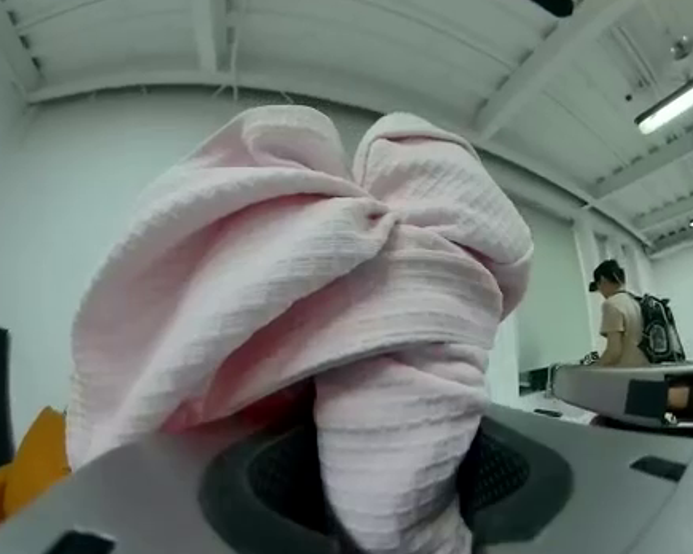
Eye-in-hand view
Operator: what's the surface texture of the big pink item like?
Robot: ribbed and crinkly
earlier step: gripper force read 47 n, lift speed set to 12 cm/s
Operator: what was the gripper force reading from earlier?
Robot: 47 n
Operator: How far off is the cloth at <333, 290> from whoever took this picture (metres)? Use a full sentence.
Robot: In camera coordinates, the cloth at <333, 290> has a depth of 0.073m.
Operator: I want to know how far the surface at <400, 349> is from the surface at <450, 360>. Give it in metres. Tell me briefly.
Robot: The surface at <400, 349> and the surface at <450, 360> are 0.016m apart.
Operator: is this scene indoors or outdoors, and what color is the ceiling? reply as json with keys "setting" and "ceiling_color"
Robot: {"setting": "indoors", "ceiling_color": "white"}
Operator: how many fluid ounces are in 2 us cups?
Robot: 16 fluid ounces
Operator: Checking: how far is the surface at <177, 296> from my camera right now (metres)? Tell me briefly.
Robot: From the lens, the surface at <177, 296> is about 0.084m away.
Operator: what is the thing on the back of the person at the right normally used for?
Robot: carrying belongings
